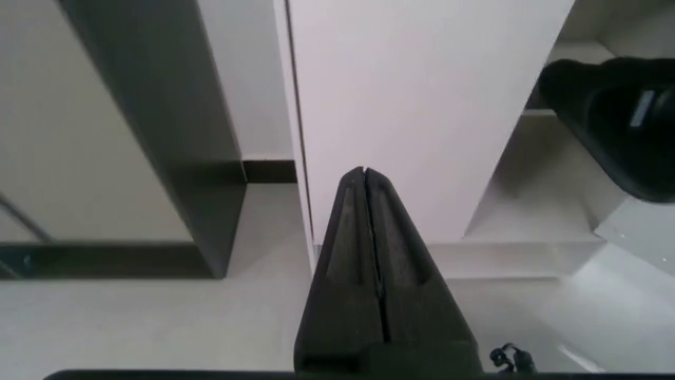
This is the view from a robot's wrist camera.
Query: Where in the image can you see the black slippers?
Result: Not in the image.
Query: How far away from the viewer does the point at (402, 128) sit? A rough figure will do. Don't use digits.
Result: Thirty-two centimetres.
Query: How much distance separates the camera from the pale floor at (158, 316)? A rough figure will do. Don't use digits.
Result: Fifty centimetres.
